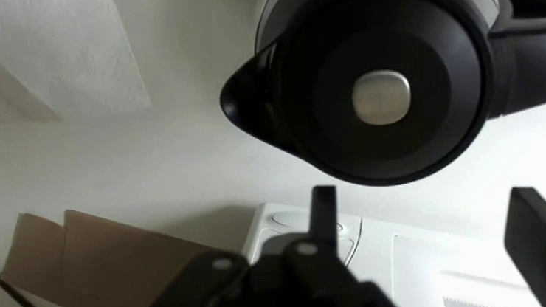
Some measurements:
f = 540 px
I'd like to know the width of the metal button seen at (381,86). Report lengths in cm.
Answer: 2.6 centimeters
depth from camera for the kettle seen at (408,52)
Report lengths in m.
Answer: 0.239 meters
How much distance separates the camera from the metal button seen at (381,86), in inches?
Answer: 9.7 inches
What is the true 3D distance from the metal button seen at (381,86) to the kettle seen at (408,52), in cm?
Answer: 2.0 centimeters
